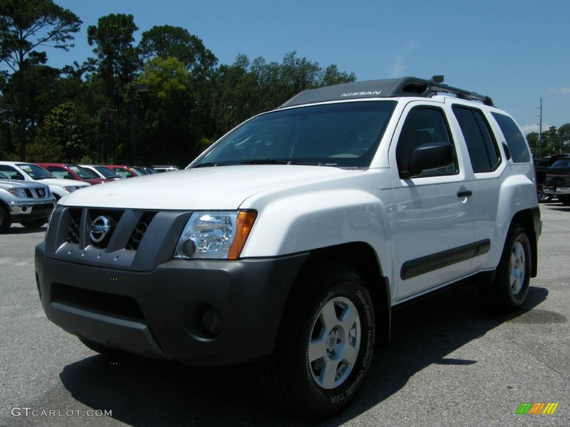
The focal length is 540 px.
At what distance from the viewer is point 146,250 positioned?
2517 mm

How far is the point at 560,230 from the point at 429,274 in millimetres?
9725

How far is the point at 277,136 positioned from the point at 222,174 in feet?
2.92

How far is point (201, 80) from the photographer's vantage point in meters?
69.2

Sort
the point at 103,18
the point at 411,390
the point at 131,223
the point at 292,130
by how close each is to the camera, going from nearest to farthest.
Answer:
the point at 131,223, the point at 411,390, the point at 292,130, the point at 103,18

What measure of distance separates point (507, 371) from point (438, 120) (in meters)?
1.88

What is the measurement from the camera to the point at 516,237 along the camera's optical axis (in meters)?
4.87

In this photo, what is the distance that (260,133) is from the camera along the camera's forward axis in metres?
4.20

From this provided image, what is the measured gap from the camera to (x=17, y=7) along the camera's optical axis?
3874cm

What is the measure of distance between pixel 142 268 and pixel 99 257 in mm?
317

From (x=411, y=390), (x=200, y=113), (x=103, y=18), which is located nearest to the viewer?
(x=411, y=390)

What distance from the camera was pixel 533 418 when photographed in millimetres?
2899

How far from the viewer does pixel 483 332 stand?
4.42 metres

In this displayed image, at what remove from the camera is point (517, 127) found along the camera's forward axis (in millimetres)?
5507

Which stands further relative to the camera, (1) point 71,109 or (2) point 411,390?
(1) point 71,109

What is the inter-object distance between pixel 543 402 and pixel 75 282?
2.69 m

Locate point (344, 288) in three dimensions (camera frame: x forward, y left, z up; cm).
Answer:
(287, -32, -40)

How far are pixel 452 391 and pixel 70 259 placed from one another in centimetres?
233

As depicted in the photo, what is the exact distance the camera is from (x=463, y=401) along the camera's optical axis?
10.1 feet

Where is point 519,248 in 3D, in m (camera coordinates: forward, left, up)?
(5.04, -2.19, -0.33)

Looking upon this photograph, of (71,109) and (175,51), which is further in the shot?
(175,51)

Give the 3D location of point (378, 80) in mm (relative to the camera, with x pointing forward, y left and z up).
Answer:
(4385, -762, 1083)

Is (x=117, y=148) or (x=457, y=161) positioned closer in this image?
(x=457, y=161)
